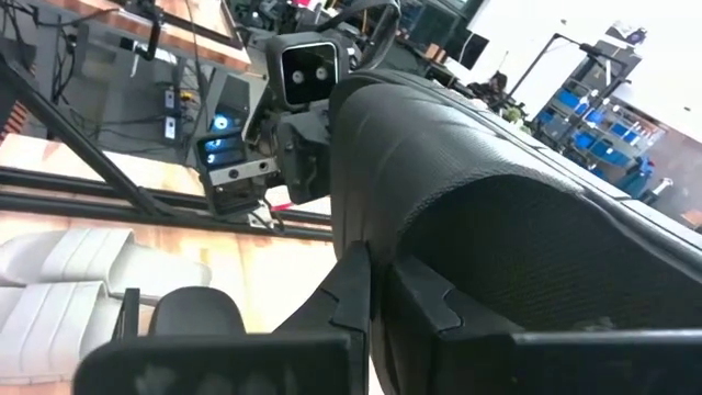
Prompt: How much farther off is the point at (462, 49) than the point at (404, 176)? Report lengths in metres. Reply in plain English.
Response: About 4.03 m further away.

Prompt: Can you tell how far the point at (125, 31) is from the camera? Report lengths in metres. Reply in plain English.
Response: Depth: 1.27 m.

Prompt: Depth reading at the point at (471, 273)? Report lengths in metres. Reply in plain English.
Response: It's 0.13 m away.

Prompt: What's the 3D distance the point at (494, 26) to the point at (404, 176)? Report lengths in metres. Reply in plain English.
Response: Estimated: 5.53 m.

Prompt: Estimate depth: the point at (494, 26). Report lengths in metres. Reply in plain English.
Response: It's about 4.77 m away.

